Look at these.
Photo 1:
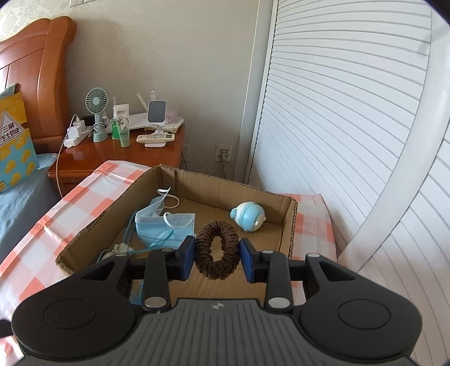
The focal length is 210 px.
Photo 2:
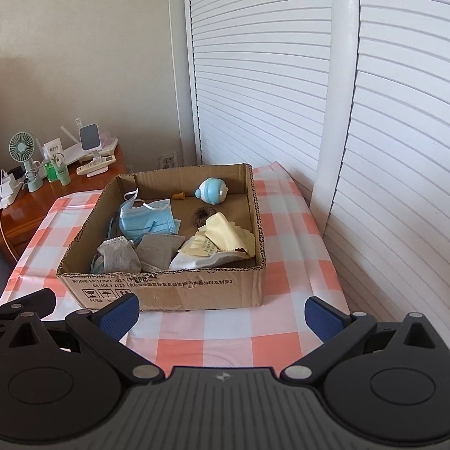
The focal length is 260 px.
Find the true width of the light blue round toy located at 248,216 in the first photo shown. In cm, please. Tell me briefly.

About 4.7 cm, judging by the image.

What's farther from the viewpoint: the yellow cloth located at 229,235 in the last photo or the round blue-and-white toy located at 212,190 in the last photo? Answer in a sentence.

The round blue-and-white toy lies farther out.

